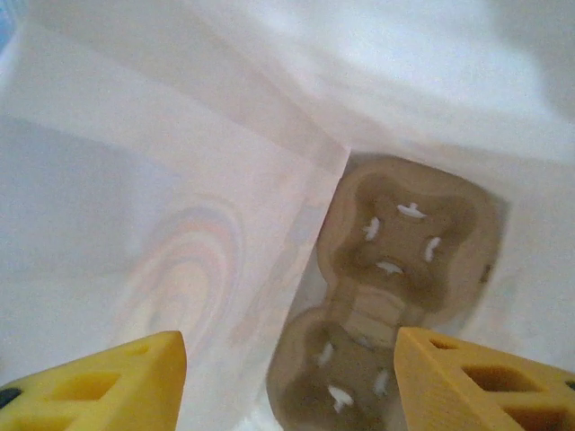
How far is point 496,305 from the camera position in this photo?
0.286 m

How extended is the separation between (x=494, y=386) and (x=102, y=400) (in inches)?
2.97

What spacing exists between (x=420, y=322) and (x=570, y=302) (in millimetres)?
118

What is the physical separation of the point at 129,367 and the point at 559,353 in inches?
13.09

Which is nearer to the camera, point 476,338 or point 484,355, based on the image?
point 484,355

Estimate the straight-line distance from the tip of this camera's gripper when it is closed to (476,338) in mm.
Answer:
261

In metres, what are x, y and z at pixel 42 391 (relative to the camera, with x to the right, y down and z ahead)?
(-0.044, 0.032, 0.063)

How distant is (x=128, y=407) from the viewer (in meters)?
0.062

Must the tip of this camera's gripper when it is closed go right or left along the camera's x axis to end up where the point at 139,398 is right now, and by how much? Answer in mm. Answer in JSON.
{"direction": "left", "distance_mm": 29}

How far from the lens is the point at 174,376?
0.284 ft

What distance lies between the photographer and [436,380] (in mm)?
69

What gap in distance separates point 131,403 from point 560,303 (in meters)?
0.328

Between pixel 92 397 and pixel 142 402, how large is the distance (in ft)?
0.043

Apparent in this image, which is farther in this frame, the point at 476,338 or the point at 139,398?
the point at 476,338

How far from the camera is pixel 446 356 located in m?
0.073

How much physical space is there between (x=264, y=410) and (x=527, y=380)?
0.304 metres

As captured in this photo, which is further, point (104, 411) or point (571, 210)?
point (571, 210)

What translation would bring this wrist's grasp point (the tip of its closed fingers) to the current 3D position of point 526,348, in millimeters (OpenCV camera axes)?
(194, 72, 189)

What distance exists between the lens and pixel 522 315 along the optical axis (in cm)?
28.2

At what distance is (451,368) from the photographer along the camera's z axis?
0.224ft

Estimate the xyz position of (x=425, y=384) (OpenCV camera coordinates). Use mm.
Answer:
(30, 36, 75)

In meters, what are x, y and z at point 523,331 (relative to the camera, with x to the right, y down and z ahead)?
(0.194, 0.093, 0.282)

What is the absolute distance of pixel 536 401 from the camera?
0.189 feet

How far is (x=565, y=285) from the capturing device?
0.276 metres

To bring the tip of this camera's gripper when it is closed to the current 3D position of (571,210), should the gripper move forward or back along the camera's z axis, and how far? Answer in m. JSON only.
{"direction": "forward", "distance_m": 0.181}
